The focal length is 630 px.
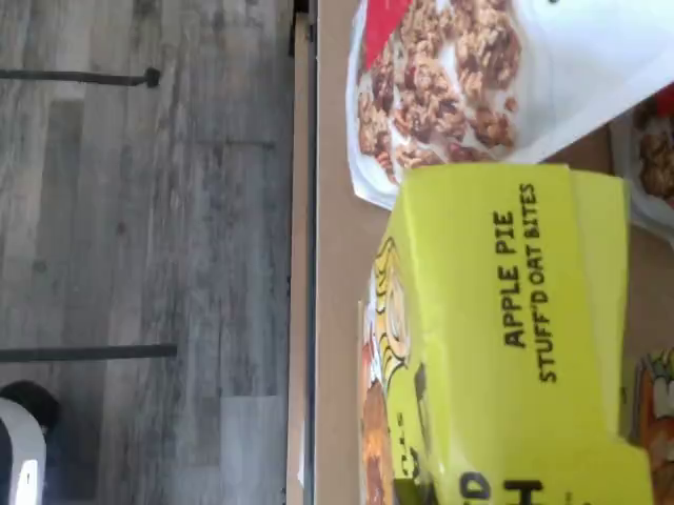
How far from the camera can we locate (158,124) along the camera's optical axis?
1075 millimetres

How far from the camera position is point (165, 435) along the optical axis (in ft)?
3.12

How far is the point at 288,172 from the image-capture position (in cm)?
107.9

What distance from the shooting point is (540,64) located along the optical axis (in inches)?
6.84

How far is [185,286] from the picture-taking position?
3.315 feet

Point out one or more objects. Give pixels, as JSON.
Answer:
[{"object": "box", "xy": [506, 338]}]

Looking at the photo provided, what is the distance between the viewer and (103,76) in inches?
42.90

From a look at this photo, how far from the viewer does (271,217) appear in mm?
1055

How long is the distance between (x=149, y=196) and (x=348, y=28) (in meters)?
0.79

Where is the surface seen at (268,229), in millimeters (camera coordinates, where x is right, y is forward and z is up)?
(-129, 1049, 57)

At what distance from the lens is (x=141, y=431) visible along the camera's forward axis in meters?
0.95

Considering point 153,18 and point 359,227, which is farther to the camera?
point 153,18

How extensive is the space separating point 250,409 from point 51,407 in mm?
276

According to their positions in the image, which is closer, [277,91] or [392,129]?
[392,129]

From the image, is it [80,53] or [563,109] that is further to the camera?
[80,53]

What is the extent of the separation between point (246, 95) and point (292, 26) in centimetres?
13.9

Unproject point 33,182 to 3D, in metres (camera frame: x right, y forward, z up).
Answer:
(-0.504, 1.031, 0.132)

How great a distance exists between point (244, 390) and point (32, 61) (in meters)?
0.67
